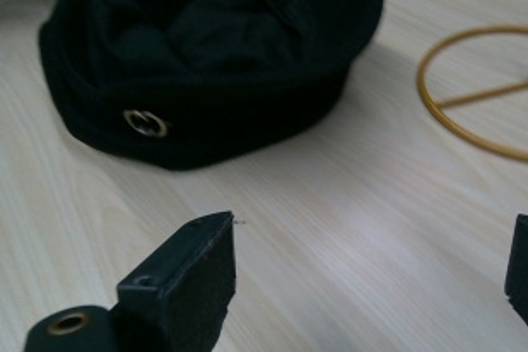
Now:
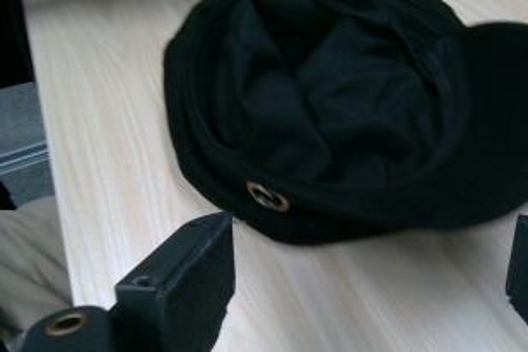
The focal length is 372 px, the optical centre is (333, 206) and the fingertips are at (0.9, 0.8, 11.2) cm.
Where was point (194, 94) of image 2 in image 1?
[68, 57]
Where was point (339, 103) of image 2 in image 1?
[207, 49]
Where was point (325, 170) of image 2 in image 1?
[197, 86]
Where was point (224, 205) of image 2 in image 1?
[113, 148]
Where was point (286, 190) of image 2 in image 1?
[159, 106]
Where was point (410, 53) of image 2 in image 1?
[271, 7]
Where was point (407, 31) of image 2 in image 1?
out of view
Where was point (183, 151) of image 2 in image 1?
[66, 109]
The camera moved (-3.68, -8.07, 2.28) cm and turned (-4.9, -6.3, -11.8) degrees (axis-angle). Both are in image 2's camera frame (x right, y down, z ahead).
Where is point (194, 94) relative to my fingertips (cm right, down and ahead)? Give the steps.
Match in image 1: (68, 57)
Lens distortion: small
With the camera's turn undone = (68, 57) rotated by (4.9, 6.3, 11.8) degrees = (153, -17)
Shift in y = -17 − 94 = -111 px
Pixels from centre = -17 − 206 = -223 px
Depth = (focal length × move down − pixels from centre × move ahead) / shift = (372 × (-8.07) − (-223) × 2.28) / (-111) = (-3002.04 − (-508.44)) / (-111) = -2493.6 / (-111) = 22.5 cm
Right of the camera = (x − centre x) × depth / focal length = (194 − 333) × 22.5 / 372 = -8.4 cm
Down from the camera = (y − centre y) × depth / focal length = (94 − 206) × 22.5 / 372 = -6.8 cm
Offset = (right, down, depth) − fingertips = (-8.4, -6.8, 22.5) − (0.9, 0.8, 11.2) = (-9.3, -7.6, 11.3) cm
Between the fingers? no
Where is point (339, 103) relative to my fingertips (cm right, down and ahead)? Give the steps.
Match in image 1: (207, 49)
Lens distortion: small
With the camera's turn undone = (207, 49) rotated by (4.9, 6.3, 11.8) degrees = (285, -4)
Shift in y = -4 − 103 = -107 px
Pixels from centre = -4 − 206 = -210 px
Depth = (focal length × move down − pixels from centre × move ahead) / shift = (372 × (-8.07) − (-210) × 2.28) / (-107) = (-3002.04 − (-478.8)) / (-107) = -2523.24 / (-107) = 23.6 cm
Right of the camera = (x − centre x) × depth / focal length = (339 − 333) × 23.6 / 372 = 0.4 cm
Down from the camera = (y − centre y) × depth / focal length = (103 − 206) × 23.6 / 372 = -6.5 cm
Offset = (right, down, depth) − fingertips = (0.4, -6.5, 23.6) − (0.9, 0.8, 11.2) = (-0.5, -7.3, 12.4) cm
Between the fingers? no
